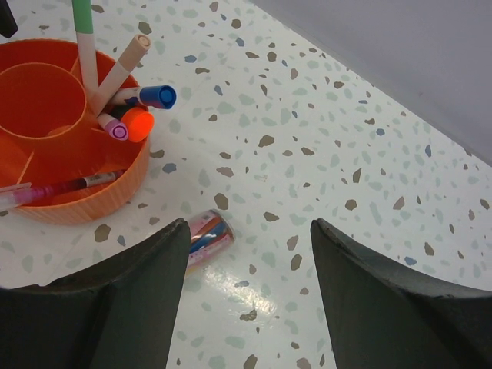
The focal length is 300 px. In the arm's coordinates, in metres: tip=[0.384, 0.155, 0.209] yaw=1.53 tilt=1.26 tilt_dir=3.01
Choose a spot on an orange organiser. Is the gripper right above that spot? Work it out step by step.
Orange organiser: at (54, 141)
Spot straight below the gripper: (205, 265)
Error right in the image ~ -0.122 m
Error up in the image ~ 0.070 m
Image right, in the arm's axes = (cos(yaw), sin(yaw)) = (cos(1.53), sin(1.53)) = (0.041, 0.999)
Image up, in the arm's axes = (-sin(yaw), cos(yaw)) = (-0.999, 0.041)
Move = error right * image right + error up * image up = -0.122 * (0.041, 0.999) + 0.070 * (-0.999, 0.041) = (-0.075, -0.119) m
Target = tip + move = (0.384, 0.155) + (-0.075, -0.119) = (0.309, 0.036) m
Length of the move = sqrt((-0.075)**2 + (-0.119)**2) = 0.141 m
Lined up (within 0.02 m)? 0.141 >= 0.02, so no
